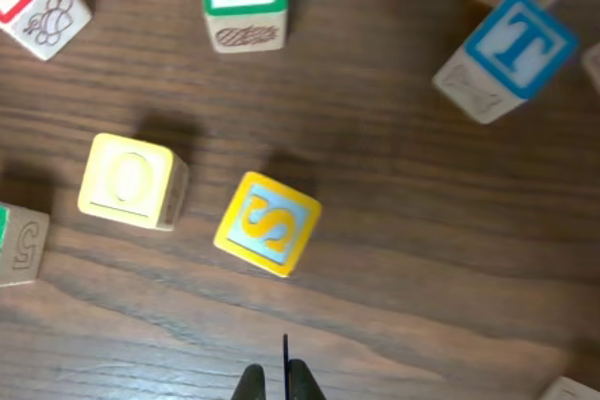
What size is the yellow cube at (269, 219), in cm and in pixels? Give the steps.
Actual span ≈ 3.0 cm
Opposite edges: (250, 262), (285, 186)
Span in pixels = √((285 - 250)² + (262 - 186)²) = 84 px
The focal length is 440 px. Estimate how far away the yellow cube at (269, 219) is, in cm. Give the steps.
Distance = focal length · actual span / span in pixels = 440 · 3.0 / 84 = 15.7 cm
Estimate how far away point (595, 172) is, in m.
0.18
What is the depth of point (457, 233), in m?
0.18
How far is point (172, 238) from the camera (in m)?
0.19
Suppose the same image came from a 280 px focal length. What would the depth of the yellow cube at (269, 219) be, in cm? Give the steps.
Distance = focal length · actual span / span in pixels = 280 · 3.0 / 84 = 10.0 cm
